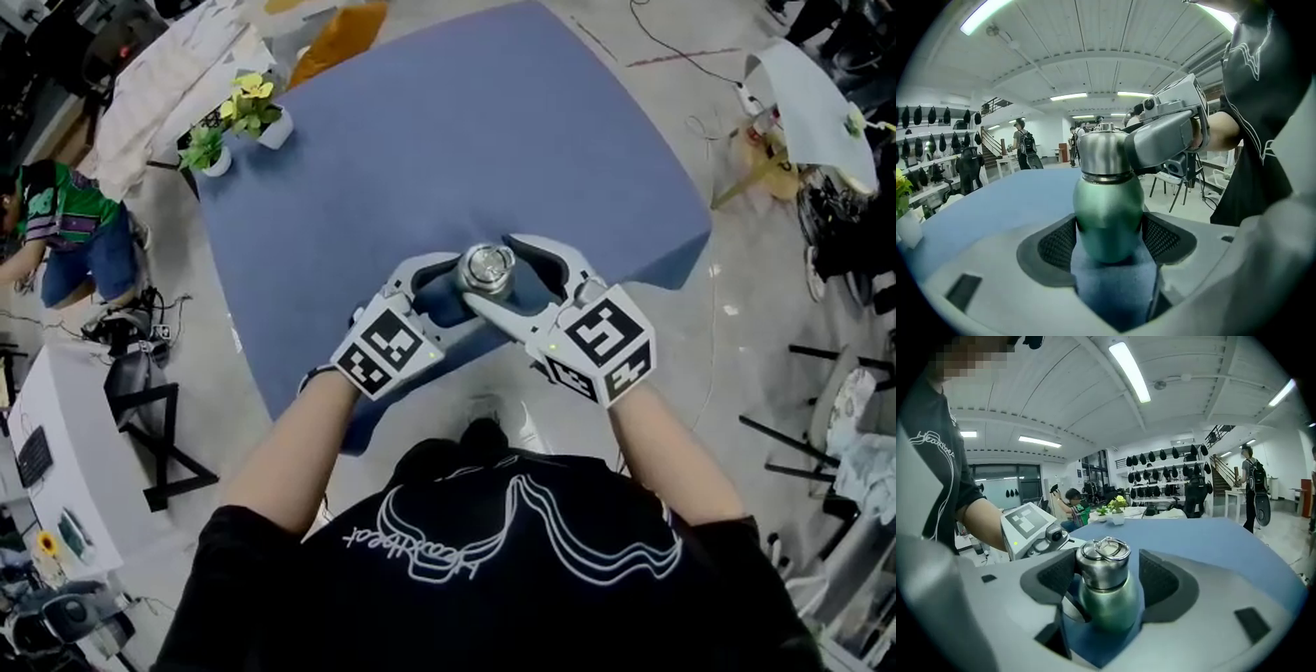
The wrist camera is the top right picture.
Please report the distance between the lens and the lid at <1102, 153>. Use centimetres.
9 cm or so.

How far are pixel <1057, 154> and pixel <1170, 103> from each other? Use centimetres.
Roughly 518 cm in a straight line.

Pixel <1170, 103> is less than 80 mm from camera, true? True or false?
false

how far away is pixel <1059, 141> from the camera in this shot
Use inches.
The camera is 178 in from pixel <1059, 141>.

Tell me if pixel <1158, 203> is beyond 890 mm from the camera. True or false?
true

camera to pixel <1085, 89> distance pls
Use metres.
The depth is 2.89 m.

